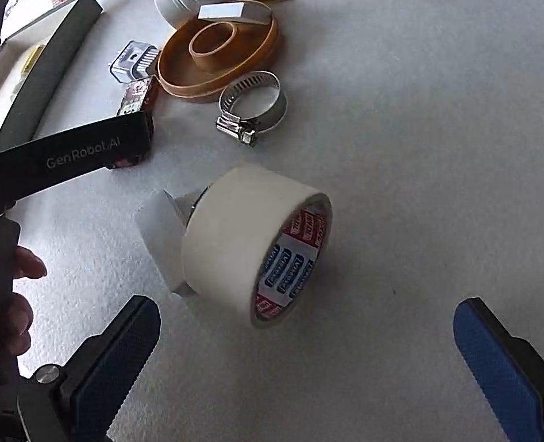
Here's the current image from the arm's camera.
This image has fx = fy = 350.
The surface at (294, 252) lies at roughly 14.5 centimetres from the camera.
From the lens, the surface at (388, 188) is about 14.7 centimetres away.
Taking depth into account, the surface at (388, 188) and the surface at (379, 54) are 8.3 centimetres apart.
